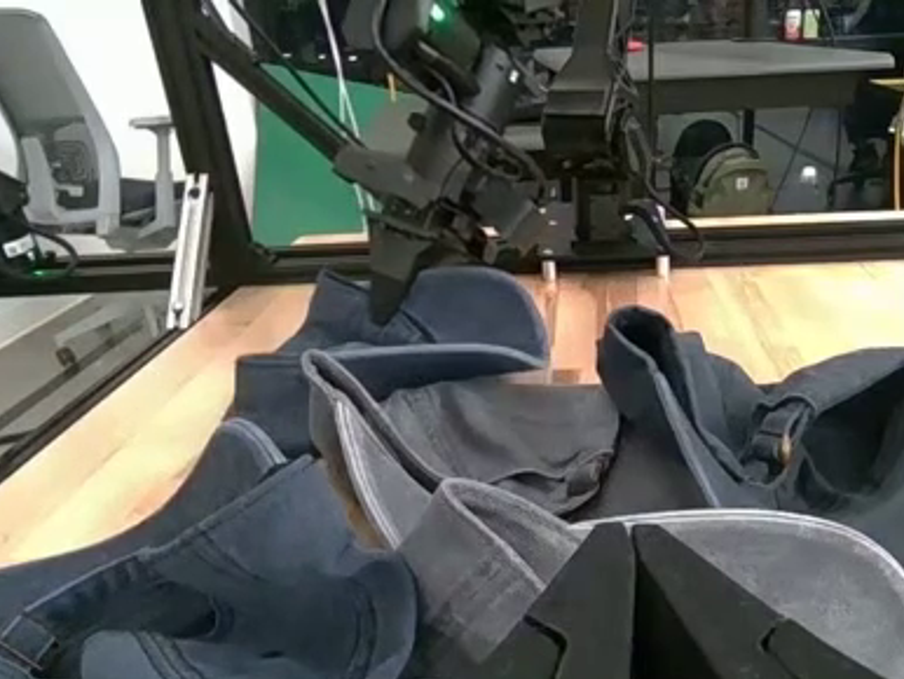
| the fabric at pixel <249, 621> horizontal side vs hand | left |
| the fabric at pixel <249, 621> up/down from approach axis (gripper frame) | down by 11 cm |
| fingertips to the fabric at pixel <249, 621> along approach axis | 14 cm |
